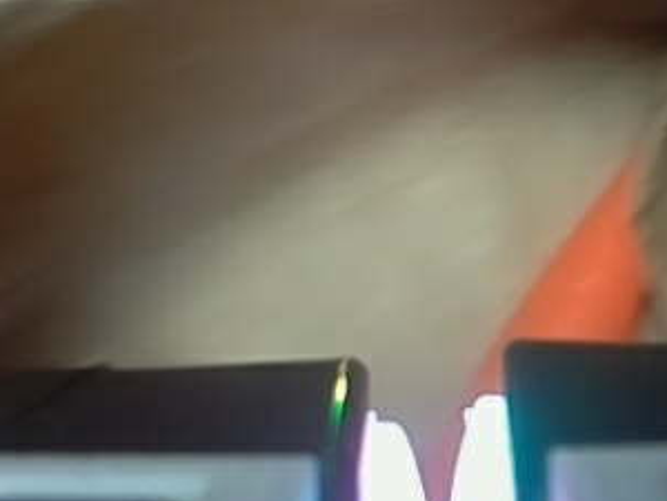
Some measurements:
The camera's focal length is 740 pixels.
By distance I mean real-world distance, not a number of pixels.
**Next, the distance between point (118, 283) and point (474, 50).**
Approx. 3.9 inches.

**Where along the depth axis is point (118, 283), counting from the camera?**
Approx. 7.0 inches.

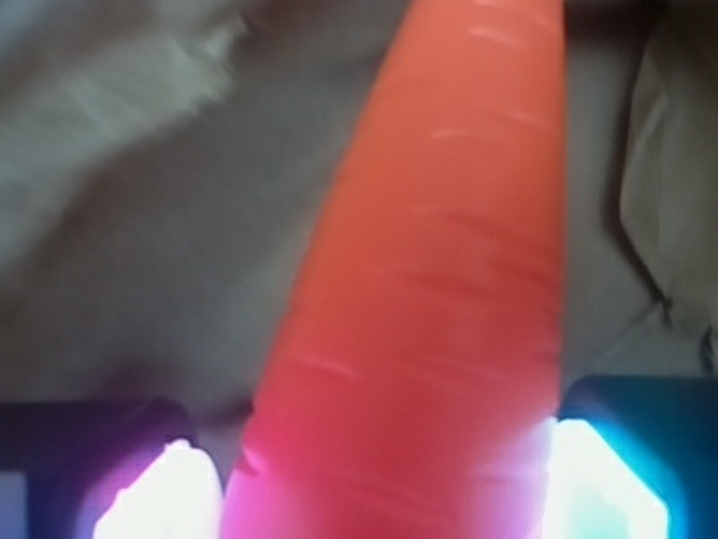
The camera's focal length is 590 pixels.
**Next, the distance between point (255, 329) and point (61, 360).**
Approx. 1.9 inches.

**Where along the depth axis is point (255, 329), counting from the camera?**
Approx. 6.0 inches.

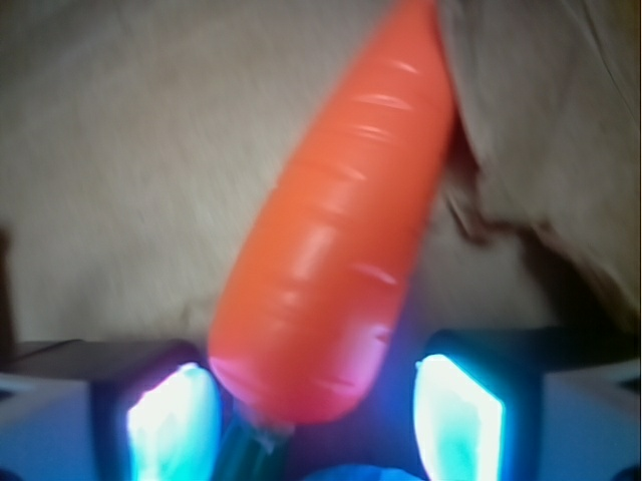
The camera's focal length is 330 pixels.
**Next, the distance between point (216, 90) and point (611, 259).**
Approx. 3.8 inches.

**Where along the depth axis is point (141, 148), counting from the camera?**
Approx. 2.9 inches.

